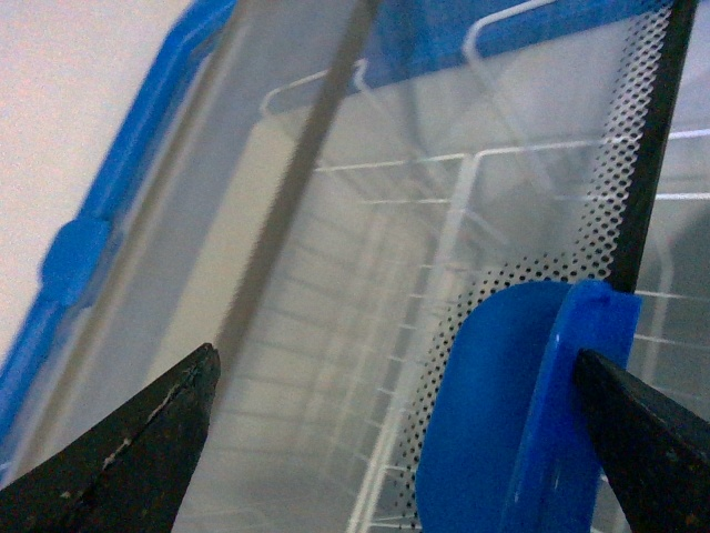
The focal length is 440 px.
Seen from the camera, point (609, 281) lies at a depth of 11.0 centimeters.
The distance between the lens and point (366, 219) is 48.9 centimeters.
In terms of distance to the camera, between point (558, 514) and point (476, 395) the larger belongs to point (476, 395).
Point (161, 395) lies at roughly 7.9 centimeters from the camera.
The scene depth at point (492, 361) is 11.4 centimeters.
As far as I can tell, point (470, 462) is 10.6 centimeters from the camera.
distance from point (470, 462) to point (366, 219) is roughly 39.7 centimeters
